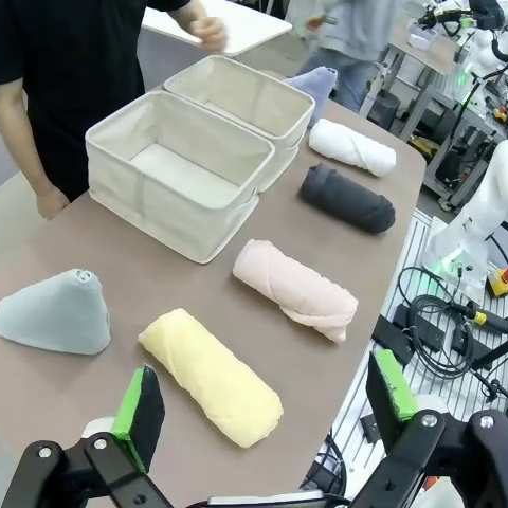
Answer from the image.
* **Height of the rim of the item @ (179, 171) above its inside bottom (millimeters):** 138
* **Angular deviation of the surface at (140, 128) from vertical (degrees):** 3
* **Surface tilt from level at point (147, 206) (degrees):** 89
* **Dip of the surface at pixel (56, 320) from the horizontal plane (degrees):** 75
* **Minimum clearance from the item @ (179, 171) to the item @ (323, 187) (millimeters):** 91
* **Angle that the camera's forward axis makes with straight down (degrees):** 38
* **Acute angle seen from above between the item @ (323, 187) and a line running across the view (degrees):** 22
